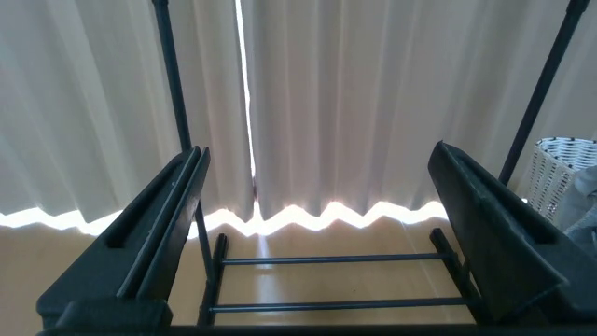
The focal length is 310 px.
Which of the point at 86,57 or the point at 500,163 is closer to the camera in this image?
the point at 86,57

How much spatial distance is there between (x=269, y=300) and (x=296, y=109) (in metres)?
0.560

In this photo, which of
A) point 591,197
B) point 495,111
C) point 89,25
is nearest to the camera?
point 591,197

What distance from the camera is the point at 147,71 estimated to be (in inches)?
32.11

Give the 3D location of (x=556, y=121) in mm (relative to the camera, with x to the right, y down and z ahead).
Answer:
(833, -145, 950)

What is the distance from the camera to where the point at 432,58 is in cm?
83.7

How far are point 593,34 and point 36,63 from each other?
4.978 ft

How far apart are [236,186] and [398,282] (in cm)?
60.3

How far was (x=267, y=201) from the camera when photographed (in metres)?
1.060

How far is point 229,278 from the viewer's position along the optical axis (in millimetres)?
912

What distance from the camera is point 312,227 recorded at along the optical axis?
1.091m

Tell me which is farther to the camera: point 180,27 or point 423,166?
point 423,166

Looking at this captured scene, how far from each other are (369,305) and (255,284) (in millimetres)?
336

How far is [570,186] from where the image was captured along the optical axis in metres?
0.580

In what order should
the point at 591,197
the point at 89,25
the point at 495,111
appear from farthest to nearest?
the point at 495,111
the point at 89,25
the point at 591,197

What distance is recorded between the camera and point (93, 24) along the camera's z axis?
0.759 meters

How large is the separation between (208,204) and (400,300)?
0.699 meters

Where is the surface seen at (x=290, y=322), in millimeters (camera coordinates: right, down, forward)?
(-14, 421, 812)

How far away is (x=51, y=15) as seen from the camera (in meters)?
0.758

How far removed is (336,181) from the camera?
1.059 metres

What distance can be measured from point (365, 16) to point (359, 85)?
180 mm

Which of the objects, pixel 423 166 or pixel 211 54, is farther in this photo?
pixel 423 166

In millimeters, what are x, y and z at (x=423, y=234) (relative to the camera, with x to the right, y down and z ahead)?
(447, 237, 1054)
